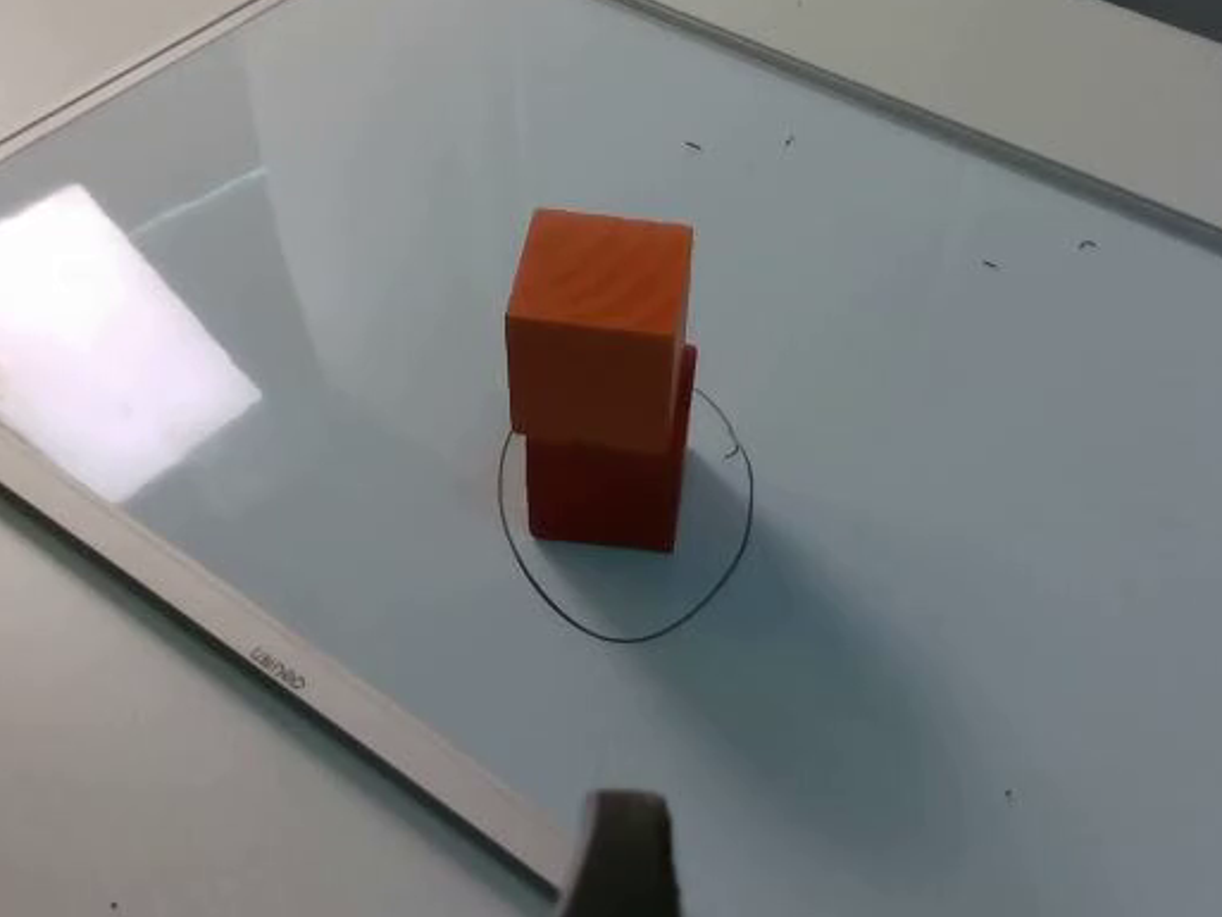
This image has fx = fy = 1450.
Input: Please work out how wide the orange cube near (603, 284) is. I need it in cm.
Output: 5.0 cm wide.
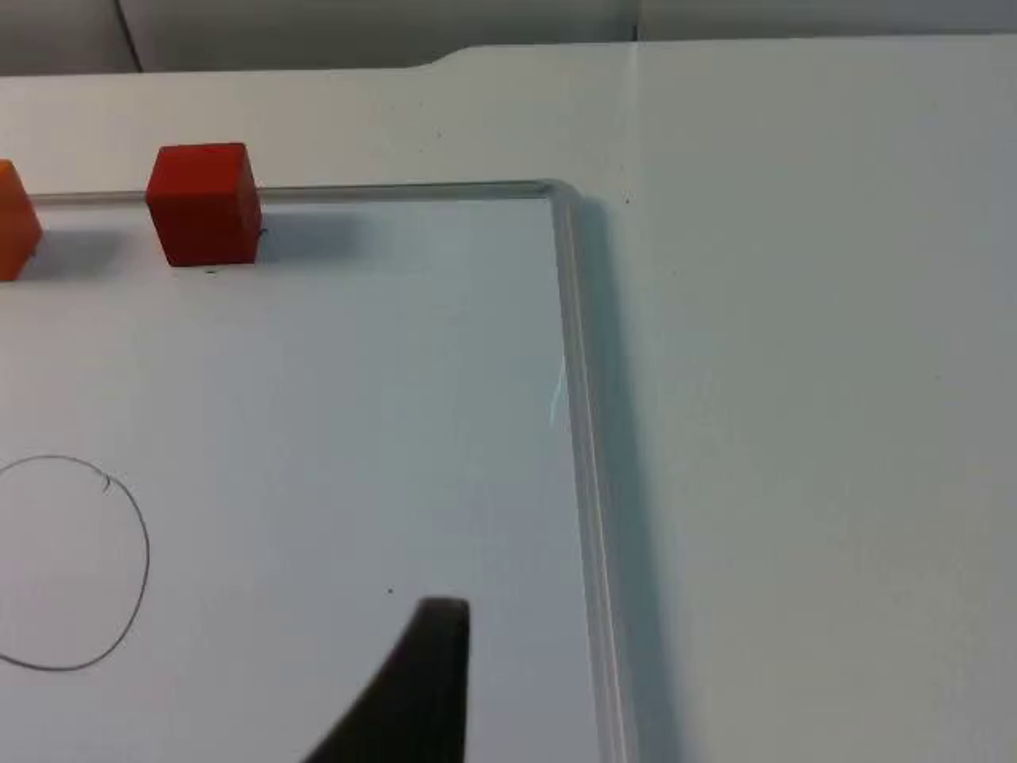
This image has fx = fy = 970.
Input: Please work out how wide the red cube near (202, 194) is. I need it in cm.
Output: 6.1 cm wide.
